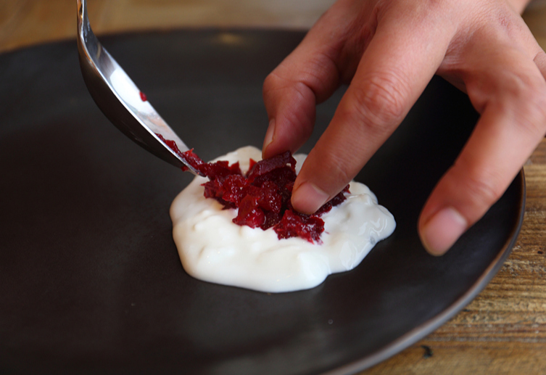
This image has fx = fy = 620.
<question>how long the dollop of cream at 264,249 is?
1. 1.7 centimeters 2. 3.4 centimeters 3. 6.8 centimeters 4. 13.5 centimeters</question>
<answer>3.</answer>
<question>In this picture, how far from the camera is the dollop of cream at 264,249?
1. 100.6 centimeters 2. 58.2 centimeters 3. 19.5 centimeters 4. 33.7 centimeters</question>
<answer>3.</answer>
